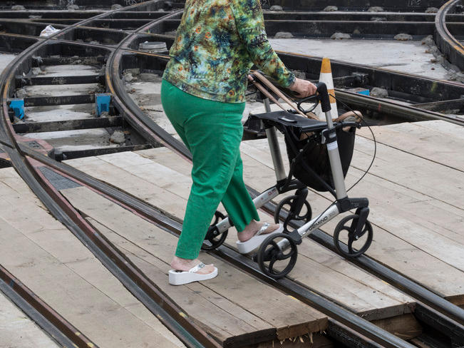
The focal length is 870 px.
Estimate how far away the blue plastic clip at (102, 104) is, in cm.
929.7
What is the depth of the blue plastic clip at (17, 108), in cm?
925.0
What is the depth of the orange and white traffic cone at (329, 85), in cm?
548.8
